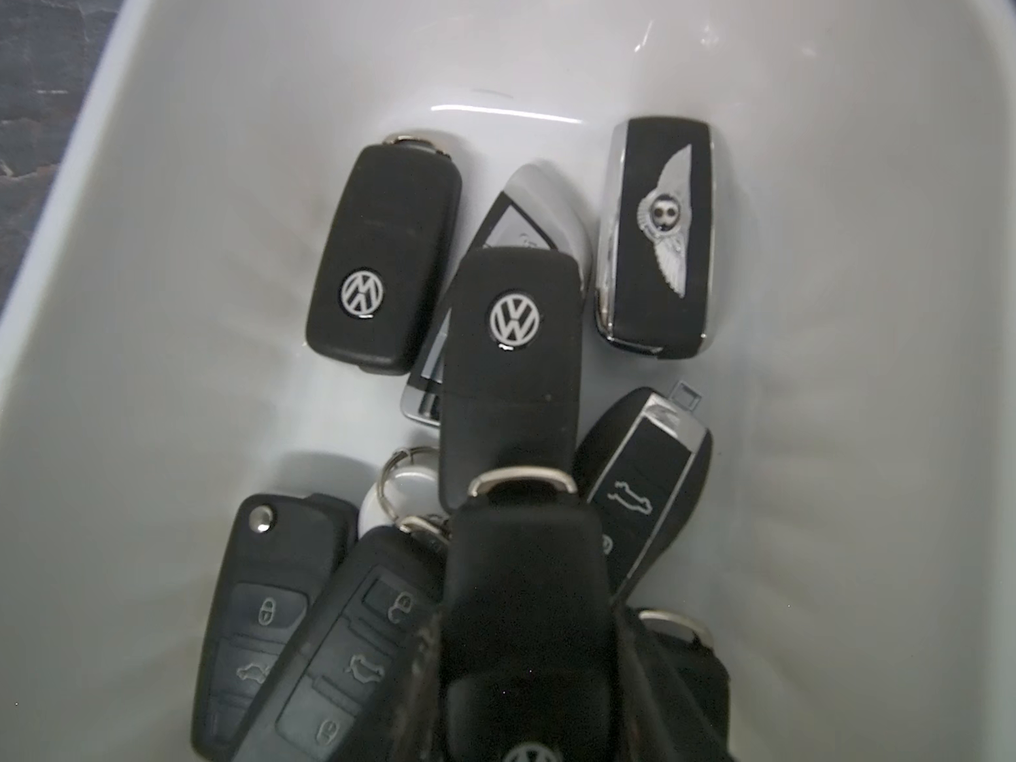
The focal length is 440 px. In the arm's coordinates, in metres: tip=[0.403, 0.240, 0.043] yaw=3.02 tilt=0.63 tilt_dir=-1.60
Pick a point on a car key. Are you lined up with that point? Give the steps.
Car key: at (527, 609)
Spot straight below the gripper: (531, 618)
Offset right in the picture ≈ 0.000 m
Offset up in the picture ≈ 0.007 m
Picture right, in the arm's axes = (cos(yaw), sin(yaw)) = (cos(3.02), sin(3.02)) = (-0.993, 0.121)
Picture up, in the arm's axes = (-sin(yaw), cos(yaw)) = (-0.121, -0.993)
Move = offset right × picture right + offset up × picture up = 0.000 × (-0.993, 0.121) + 0.007 × (-0.121, -0.993) = (-0.001, -0.007) m
New position = tip + move = (0.403, 0.240) + (-0.001, -0.007) = (0.402, 0.233) m
Distance to move = √((-0.001)² + (-0.007)²) = 0.007 m
Lined up (within 0.02 m)? 0.007 < 0.02, so yes
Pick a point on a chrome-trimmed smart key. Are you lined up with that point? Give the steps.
Chrome-trimmed smart key: at (644, 479)
Spot straight below the gripper: (531, 618)
Offset right in the picture ≈ 0.027 m
Offset up in the picture ≈ 0.026 m
Picture right, in the arm's axes = (cos(yaw), sin(yaw)) = (cos(3.02), sin(3.02)) = (-0.993, 0.121)
Picture up, in the arm's axes = (-sin(yaw), cos(yaw)) = (-0.121, -0.993)
Move = offset right × picture right + offset up × picture up = 0.027 × (-0.993, 0.121) + 0.026 × (-0.121, -0.993) = (-0.030, -0.023) m
New position = tip + move = (0.403, 0.240) + (-0.030, -0.023) = (0.373, 0.217) m
Distance to move = √((-0.030)² + (-0.023)²) = 0.038 m
Lined up (within 0.02 m)? 0.038 ≥ 0.02, so no
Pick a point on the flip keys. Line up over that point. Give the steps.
Flip keys: at (269, 609)
Spot straight below the gripper: (531, 618)
Offset right in the picture ≈ -0.068 m
Offset up in the picture ≈ -0.005 m (as if seen from straight overhead; perspective puts the point's pixel above the landing spot)
Picture right, in the arm's axes = (cos(yaw), sin(yaw)) = (cos(3.02), sin(3.02)) = (-0.993, 0.121)
Picture up, in the arm's axes = (-sin(yaw), cos(yaw)) = (-0.121, -0.993)
Move = offset right × picture right + offset up × picture up = -0.068 × (-0.993, 0.121) + (-0.005) × (-0.121, -0.993) = (0.068, -0.003) m
New position = tip + move = (0.403, 0.240) + (0.068, -0.003) = (0.471, 0.237) m
Distance to move = √(0.068² + (-0.003)²) = 0.068 m
Already lined up (within 0.02 m)? 0.068 ≥ 0.02, so no
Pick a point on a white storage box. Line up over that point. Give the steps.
White storage box: at (187, 181)
Spot straight below the gripper: (531, 618)
Offset right in the picture ≈ -0.071 m
Offset up in the picture ≈ 0.084 m
Picture right, in the arm's axes = (cos(yaw), sin(yaw)) = (cos(3.02), sin(3.02)) = (-0.993, 0.121)
Picture up, in the arm's axes = (-sin(yaw), cos(yaw)) = (-0.121, -0.993)
Move = offset right × picture right + offset up × picture up = -0.071 × (-0.993, 0.121) + 0.084 × (-0.121, -0.993) = (0.060, -0.092) m
New position = tip + move = (0.403, 0.240) + (0.060, -0.092) = (0.463, 0.148) m
Distance to move = √(0.060² + (-0.092)²) = 0.110 m
Already lined up (within 0.02 m)? 0.110 ≥ 0.02, so no
